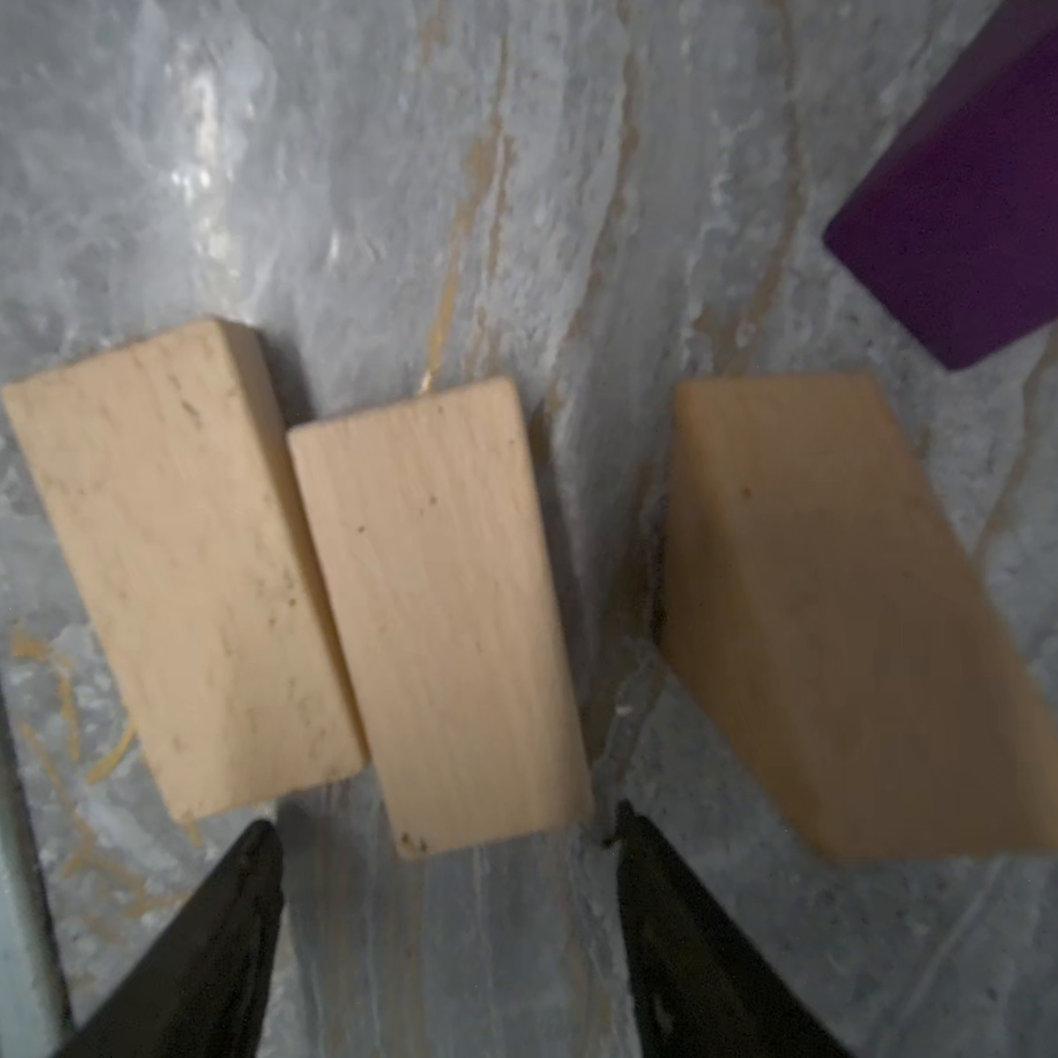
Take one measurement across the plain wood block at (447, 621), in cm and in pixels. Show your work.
Physical size ~ 2.8 cm
Opposite edges: (343, 646), (554, 597)
Size in the image = sqrt((554 - 343)**2 + (646 - 597)**2) = 217 px
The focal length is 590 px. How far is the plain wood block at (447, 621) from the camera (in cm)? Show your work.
Distance from the camera = focal length * physical size / size in the image = 590 * 2.8 / 217 = 7.6 cm
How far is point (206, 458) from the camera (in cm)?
7.4
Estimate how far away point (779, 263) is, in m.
0.083
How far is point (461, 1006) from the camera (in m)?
0.107
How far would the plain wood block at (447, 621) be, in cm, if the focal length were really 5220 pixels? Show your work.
Distance from the camera = focal length * physical size / size in the image = 5220 * 2.8 / 217 = 67.4 cm
